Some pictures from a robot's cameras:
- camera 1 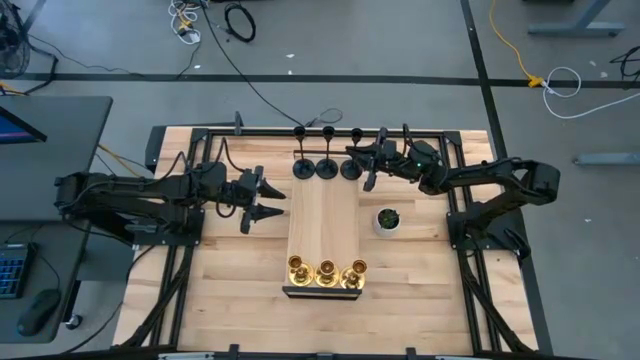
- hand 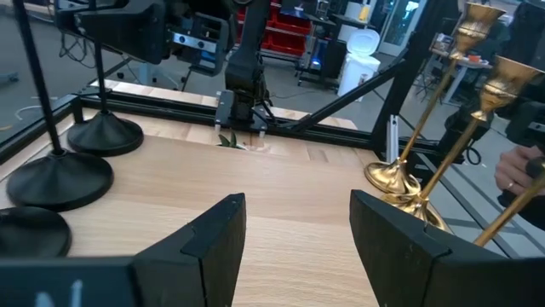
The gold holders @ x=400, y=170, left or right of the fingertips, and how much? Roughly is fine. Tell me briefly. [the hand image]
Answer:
Looks like 14 cm to the right.
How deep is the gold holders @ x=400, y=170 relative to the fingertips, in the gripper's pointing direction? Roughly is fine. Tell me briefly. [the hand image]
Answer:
About 20 cm.
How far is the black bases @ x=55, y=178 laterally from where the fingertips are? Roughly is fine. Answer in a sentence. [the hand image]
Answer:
That's 17 cm to the left.
